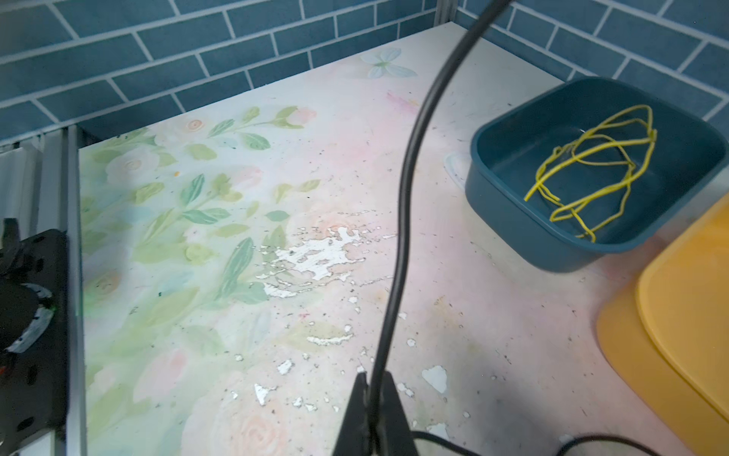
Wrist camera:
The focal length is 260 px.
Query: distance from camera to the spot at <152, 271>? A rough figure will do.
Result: Somewhere near 26 cm.
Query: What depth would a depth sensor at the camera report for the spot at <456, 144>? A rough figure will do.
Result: About 36 cm.
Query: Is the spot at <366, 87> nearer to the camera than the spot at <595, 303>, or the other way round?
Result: That would be the spot at <595, 303>.
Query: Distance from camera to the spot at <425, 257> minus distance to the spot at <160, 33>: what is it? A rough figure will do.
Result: I'd say -11 cm.
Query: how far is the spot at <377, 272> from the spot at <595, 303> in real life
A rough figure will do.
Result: Best guess: 21 cm.
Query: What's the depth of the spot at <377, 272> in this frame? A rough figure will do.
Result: I'd estimate 26 cm.
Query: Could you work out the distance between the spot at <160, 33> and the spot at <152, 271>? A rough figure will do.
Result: It's about 34 cm.
